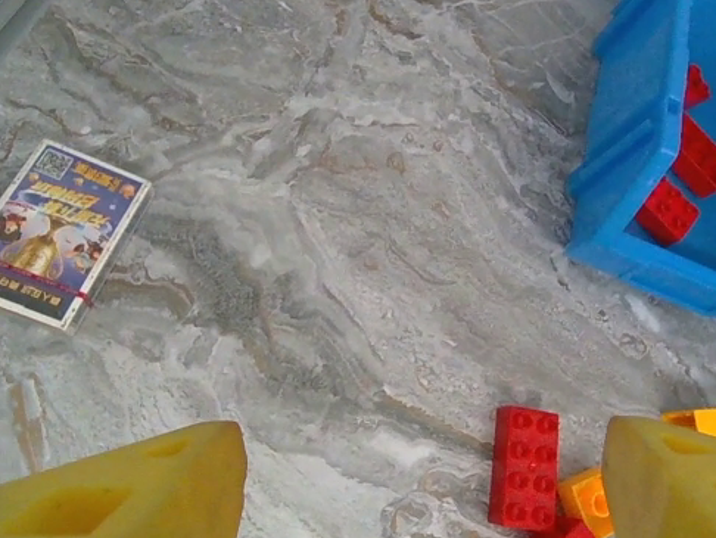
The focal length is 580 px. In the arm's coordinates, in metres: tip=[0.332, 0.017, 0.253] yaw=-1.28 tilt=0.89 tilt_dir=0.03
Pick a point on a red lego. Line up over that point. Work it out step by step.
Red lego: pixel (522, 501)
Where the gripper would land: (284, 472)
Gap right in the image ≈ 0.128 m
Gap up in the image ≈ -0.014 m
Image right, in the arm's axes = (cos(yaw), sin(yaw)) = (cos(-1.28), sin(-1.28)) = (0.287, -0.958)
Image up, in the arm's axes = (-sin(yaw), cos(yaw)) = (0.958, 0.287)
Move = gap right · image right + gap up · image up = 0.128 · (0.287, -0.958) + (-0.014) · (0.958, 0.287) = (0.023, -0.127) m
Goal = tip + move = (0.332, 0.017) + (0.023, -0.127) = (0.355, -0.110) m
Length of the move = √(0.023² + (-0.127)²) = 0.129 m
Lined up to begin with (within 0.02 m)? 0.129 ≥ 0.02, so no
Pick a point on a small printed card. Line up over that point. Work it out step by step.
Small printed card: pixel (34, 258)
Where the gripper would land: (284, 472)
Gap right in the image ≈ -0.133 m
Gap up in the image ≈ 0.096 m
Image right, in the arm's axes = (cos(yaw), sin(yaw)) = (cos(-1.28), sin(-1.28)) = (0.287, -0.958)
Image up, in the arm's axes = (-sin(yaw), cos(yaw)) = (0.958, 0.287)
Move = gap right · image right + gap up · image up = -0.133 · (0.287, -0.958) + 0.096 · (0.958, 0.287) = (0.054, 0.155) m
Goal = tip + move = (0.332, 0.017) + (0.054, 0.155) = (0.386, 0.172) m
Length of the move = √(0.054² + 0.155²) = 0.164 m
Lined up to begin with (within 0.02 m)? 0.164 ≥ 0.02, so no
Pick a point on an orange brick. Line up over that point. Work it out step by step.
Orange brick: pixel (581, 494)
Where the gripper would land: (284, 472)
Gap right in the image ≈ 0.164 m
Gap up in the image ≈ -0.010 m
Image right, in the arm's axes = (cos(yaw), sin(yaw)) = (cos(-1.28), sin(-1.28)) = (0.287, -0.958)
Image up, in the arm's axes = (-sin(yaw), cos(yaw)) = (0.958, 0.287)
Move = gap right · image right + gap up · image up = 0.164 · (0.287, -0.958) + (-0.010) · (0.958, 0.287) = (0.037, -0.160) m
Goal = tip + move = (0.332, 0.017) + (0.037, -0.160) = (0.369, -0.143) m
Length of the move = √(0.037² + (-0.160)²) = 0.164 m
Lined up to begin with (within 0.02 m)? 0.164 ≥ 0.02, so no
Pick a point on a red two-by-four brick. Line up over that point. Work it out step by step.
Red two-by-four brick: pixel (666, 217)
Where the gripper would land: (284, 472)
Gap right in the image ≈ 0.247 m
Gap up in the image ≈ 0.167 m
Image right, in the arm's axes = (cos(yaw), sin(yaw)) = (cos(-1.28), sin(-1.28)) = (0.287, -0.958)
Image up, in the arm's axes = (-sin(yaw), cos(yaw)) = (0.958, 0.287)
Move = gap right · image right + gap up · image up = 0.247 · (0.287, -0.958) + 0.167 · (0.958, 0.287) = (0.231, -0.189) m
Goal = tip + move = (0.332, 0.017) + (0.231, -0.189) = (0.563, -0.172) m
Length of the move = √(0.231² + (-0.189)²) = 0.298 m
Lined up to begin with (within 0.02 m)? 0.298 ≥ 0.02, so no
